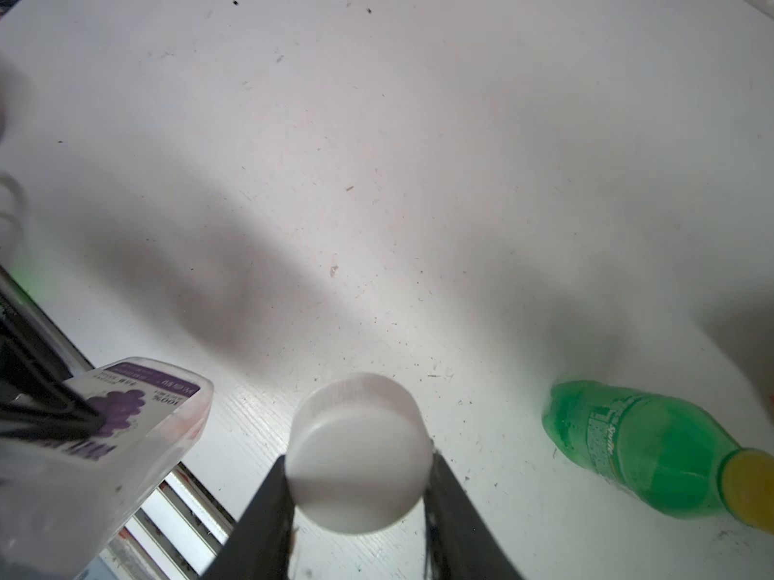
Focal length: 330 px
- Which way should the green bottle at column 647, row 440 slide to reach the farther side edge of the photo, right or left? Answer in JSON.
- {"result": "left"}
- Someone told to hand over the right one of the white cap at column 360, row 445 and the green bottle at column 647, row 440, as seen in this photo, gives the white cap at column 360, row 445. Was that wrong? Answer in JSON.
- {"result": "yes"}
